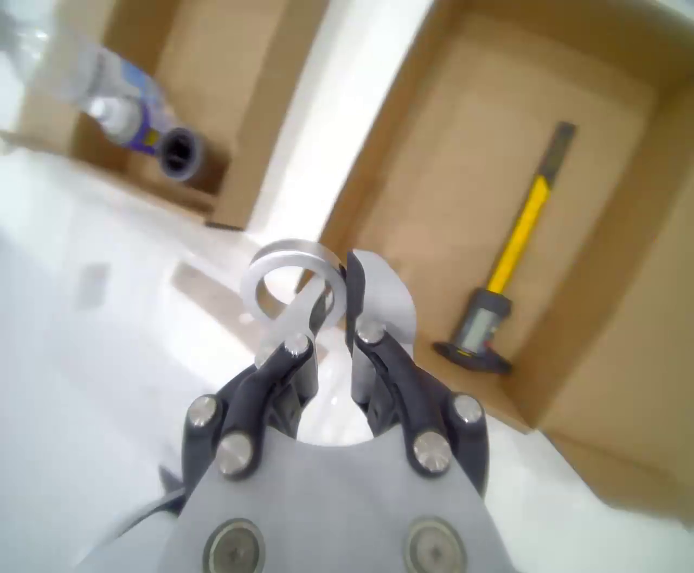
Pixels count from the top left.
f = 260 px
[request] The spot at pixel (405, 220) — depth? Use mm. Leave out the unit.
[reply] 256
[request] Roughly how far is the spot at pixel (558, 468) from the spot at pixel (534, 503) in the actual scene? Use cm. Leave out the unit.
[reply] 4.7
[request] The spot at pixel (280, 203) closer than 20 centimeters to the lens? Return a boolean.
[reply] false
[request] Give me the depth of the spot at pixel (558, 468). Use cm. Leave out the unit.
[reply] 23.8
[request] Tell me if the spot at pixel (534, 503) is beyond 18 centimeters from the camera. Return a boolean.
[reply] true
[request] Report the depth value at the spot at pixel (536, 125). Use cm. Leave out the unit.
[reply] 22.1
